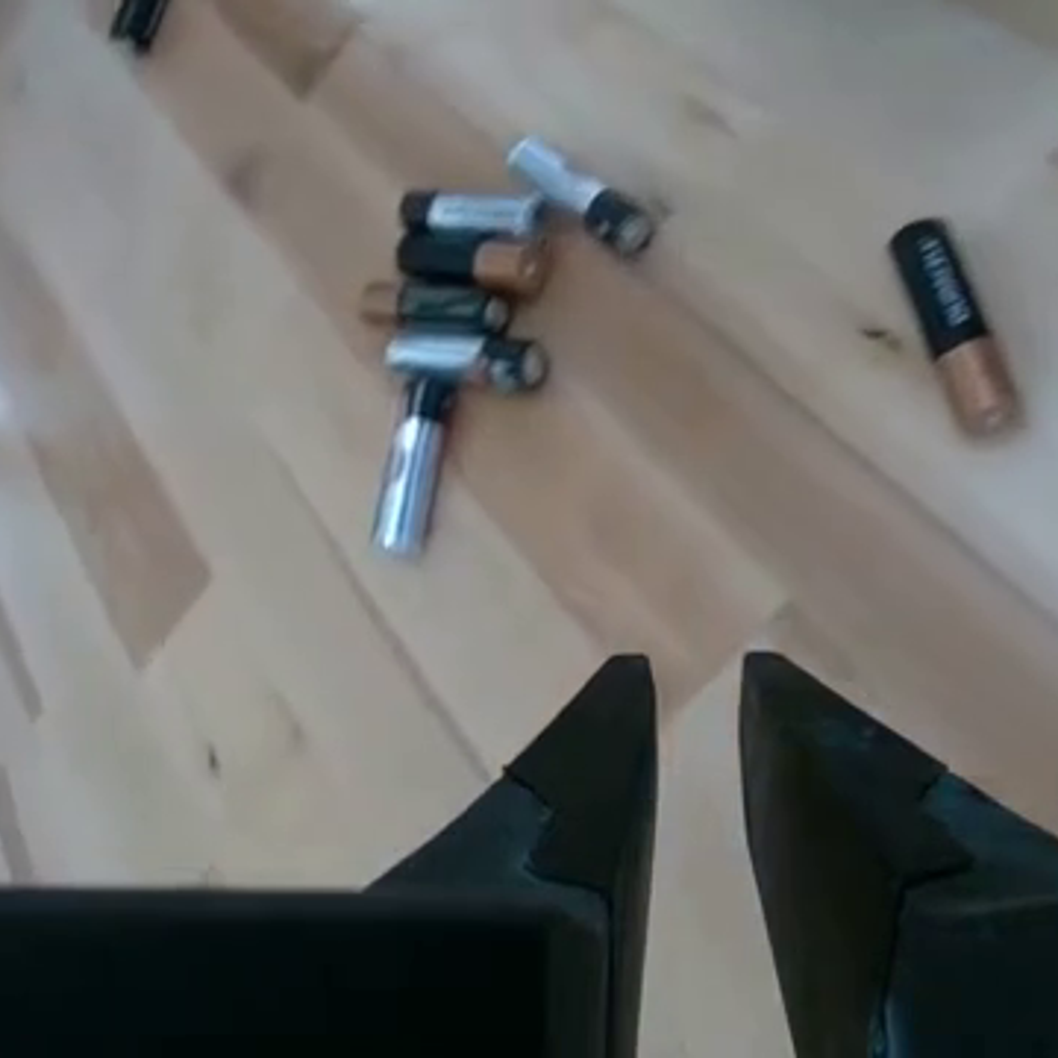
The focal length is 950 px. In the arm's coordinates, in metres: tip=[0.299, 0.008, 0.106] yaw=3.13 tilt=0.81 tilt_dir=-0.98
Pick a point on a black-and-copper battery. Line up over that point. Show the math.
Black-and-copper battery: at (968, 354)
Spot straight below the gripper: (912, 752)
Error right in the image ≈ 0.022 m
Error up in the image ≈ 0.080 m
Image right, in the arm's axes = (cos(yaw), sin(yaw)) = (cos(3.13), sin(3.13)) = (-1.000, 0.012)
Image up, in the arm's axes = (-sin(yaw), cos(yaw)) = (-0.012, -1.000)
Move = error right × image right + error up × image up = 0.022 × (-1.000, 0.012) + 0.080 × (-0.012, -1.000) = (-0.023, -0.080) m
Goal = tip + move = (0.299, 0.008) + (-0.023, -0.080) = (0.276, -0.072) m
Length of the move = √((-0.023)² + (-0.080)²) = 0.083 m
Lined up before the move (within 0.02 m)? 0.083 ≥ 0.02, so no
